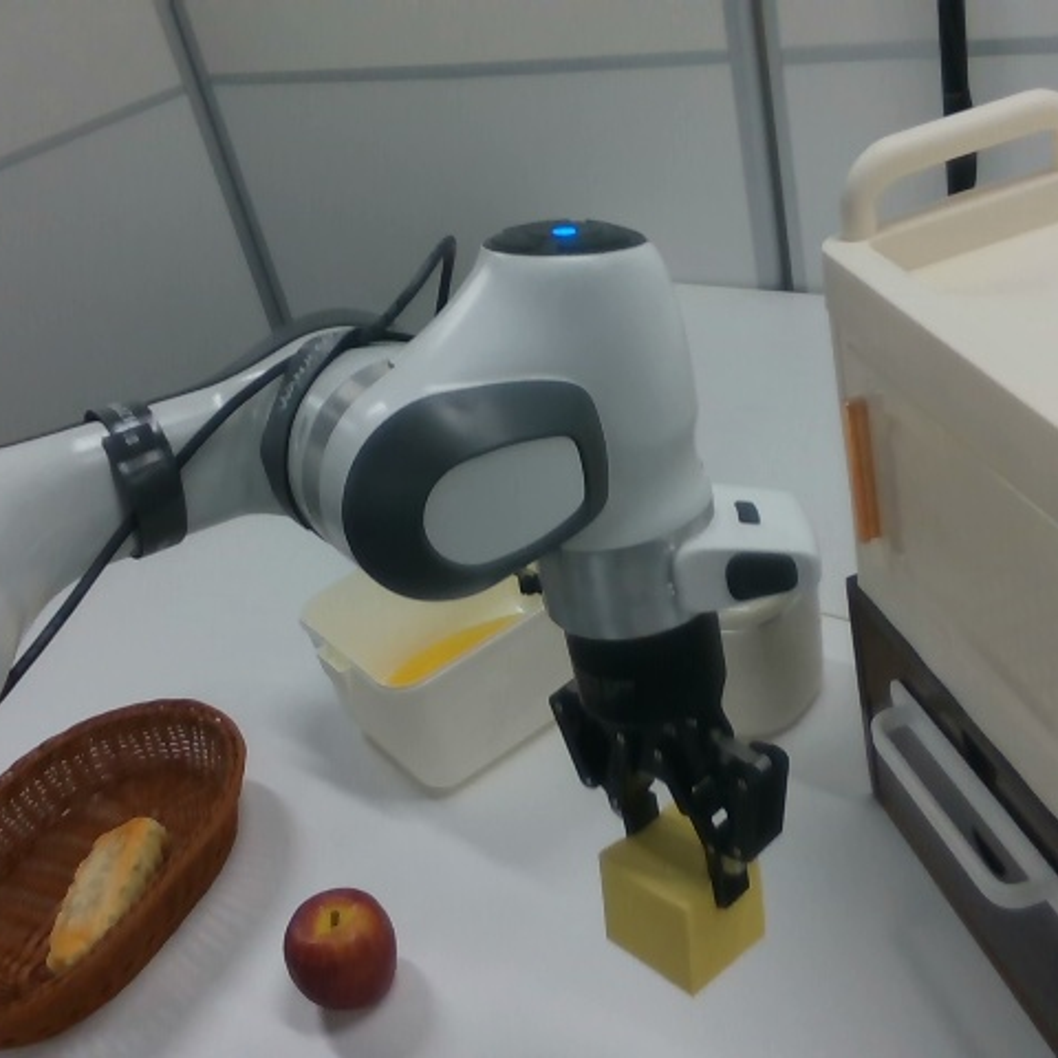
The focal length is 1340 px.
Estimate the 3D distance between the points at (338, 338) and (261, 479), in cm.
7.3
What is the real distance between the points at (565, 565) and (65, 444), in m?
0.219
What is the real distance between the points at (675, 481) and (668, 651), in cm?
8.4
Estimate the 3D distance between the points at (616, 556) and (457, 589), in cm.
8.0
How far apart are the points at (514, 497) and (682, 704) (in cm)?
16.1
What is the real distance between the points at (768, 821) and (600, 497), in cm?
21.0
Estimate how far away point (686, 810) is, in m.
0.664
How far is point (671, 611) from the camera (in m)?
0.598
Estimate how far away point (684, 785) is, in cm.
65.7
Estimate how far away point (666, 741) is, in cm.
65.9
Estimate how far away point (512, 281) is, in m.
0.533
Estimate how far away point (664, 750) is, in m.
0.655
